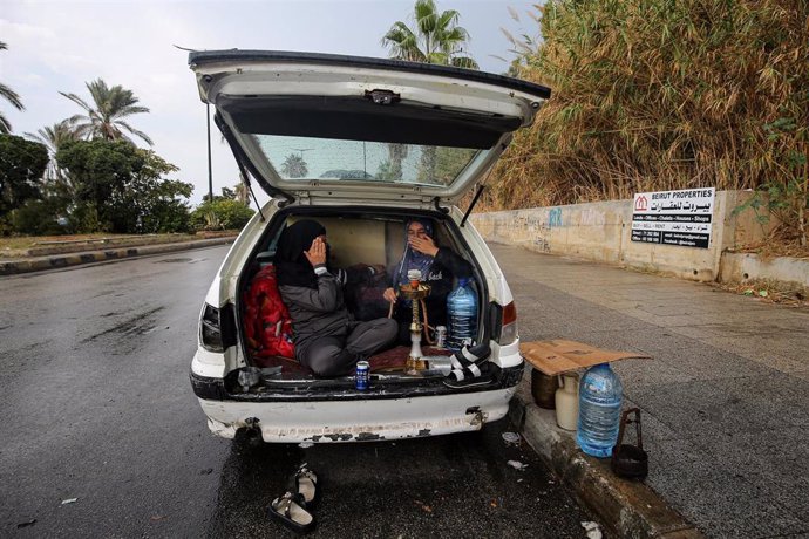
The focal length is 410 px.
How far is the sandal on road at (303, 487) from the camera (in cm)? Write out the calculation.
Endpoints: (308, 464), (301, 501)
Physical span ≈ 18.7 cm
Span in pixels = √((308 - 301)² + (501 - 464)²) = 38 px
Distance = focal length · physical span / span in pixels = 410 · 18.7 / 38 = 201.8 cm
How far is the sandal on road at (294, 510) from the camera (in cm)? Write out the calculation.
Endpoints: (273, 499), (312, 528)
Physical span ≈ 21.8 cm
Span in pixels = √((312 - 273)² + (528 - 499)²) = 49 px
Distance = focal length · physical span / span in pixels = 410 · 21.8 / 49 = 182.4 cm
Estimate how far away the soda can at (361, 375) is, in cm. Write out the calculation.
Endpoints: (363, 360), (361, 391)
Physical span ≈ 15.6 cm
Span in pixels = √((363 - 361)² + (391 - 360)²) = 31 px
Distance = focal length · physical span / span in pixels = 410 · 15.6 / 31 = 206.3 cm
